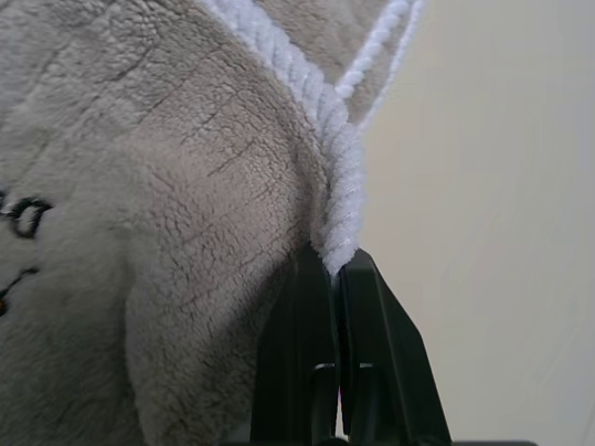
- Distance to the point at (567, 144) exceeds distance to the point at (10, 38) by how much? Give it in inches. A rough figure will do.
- 6 inches, approximately.
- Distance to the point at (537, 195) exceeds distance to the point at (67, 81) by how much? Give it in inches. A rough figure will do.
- 5 inches, approximately.
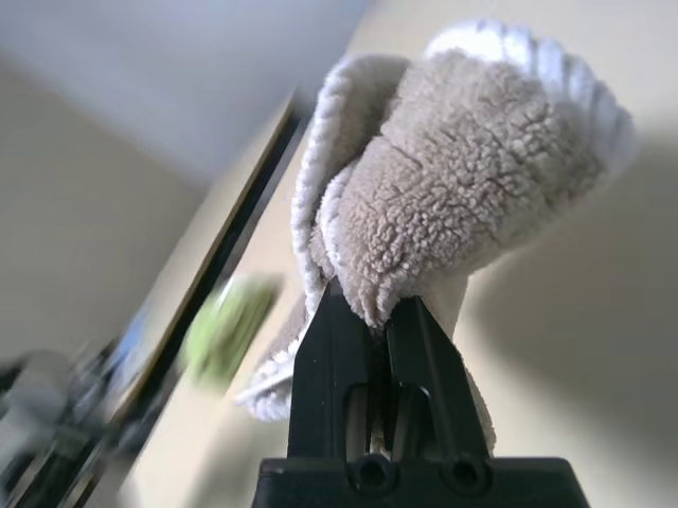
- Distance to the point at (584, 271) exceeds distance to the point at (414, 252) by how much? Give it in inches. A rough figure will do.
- 6 inches, approximately.
